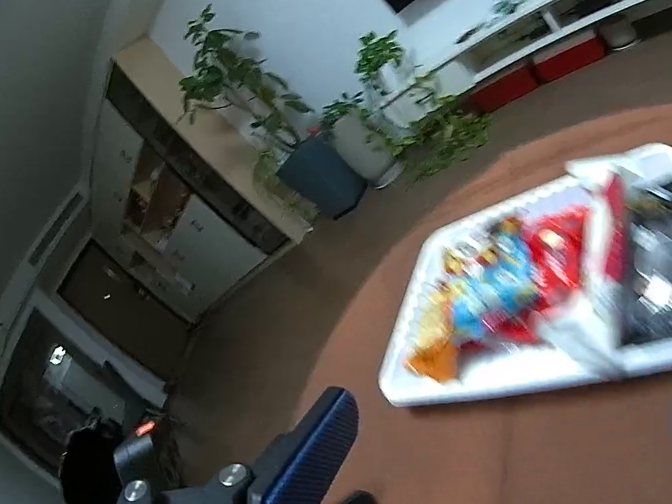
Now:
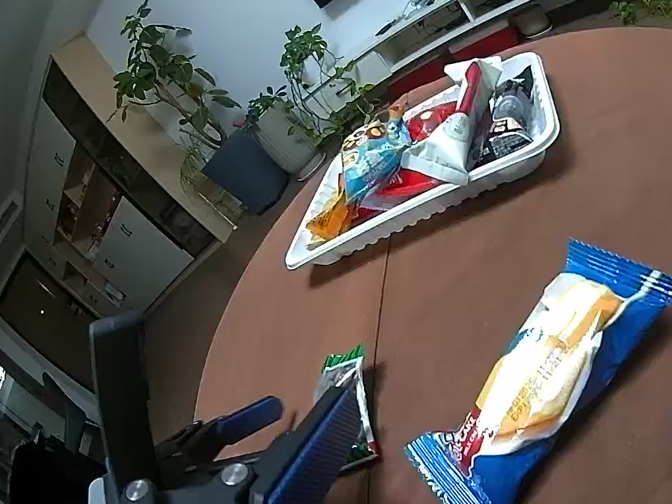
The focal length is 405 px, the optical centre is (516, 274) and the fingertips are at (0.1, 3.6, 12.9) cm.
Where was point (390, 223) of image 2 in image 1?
[514, 391]
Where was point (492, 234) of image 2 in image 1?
[643, 434]
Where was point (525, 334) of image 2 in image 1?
out of view
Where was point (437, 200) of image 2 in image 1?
[576, 381]
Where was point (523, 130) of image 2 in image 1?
out of view
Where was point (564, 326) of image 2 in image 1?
out of view
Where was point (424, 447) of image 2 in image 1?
out of view
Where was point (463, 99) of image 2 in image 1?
[608, 250]
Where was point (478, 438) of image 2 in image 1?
out of view
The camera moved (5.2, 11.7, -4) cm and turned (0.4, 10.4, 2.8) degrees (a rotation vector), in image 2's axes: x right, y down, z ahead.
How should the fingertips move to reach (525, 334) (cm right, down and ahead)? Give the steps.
Same point in image 1: out of view, so can't triangulate
Depth ≈ 16.9 cm
Right of the camera = (x − centre x) × depth ÷ focal length = (525 − 516) × 16.9 ÷ 405 = 0.4 cm
Down from the camera = (y − centre y) × depth ÷ focal length = (334 − 274) × 16.9 ÷ 405 = 2.5 cm
Offset = (right, down, depth) − fingertips = (0.4, 2.5, 16.9) − (0.1, 3.6, 12.9) = (0.3, -1.1, 4.0) cm
Between the fingers? no
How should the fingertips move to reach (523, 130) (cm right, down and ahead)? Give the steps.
Same point in image 1: out of view, so can't triangulate
Depth ≈ 27.9 cm
Right of the camera ≈ 0.6 cm
Down from the camera ≈ -10.4 cm
Offset = (right, down, depth) − fingertips = (0.6, -10.4, 27.9) − (0.1, 3.6, 12.9) = (0.5, -14.0, 15.0) cm
Between the fingers? no
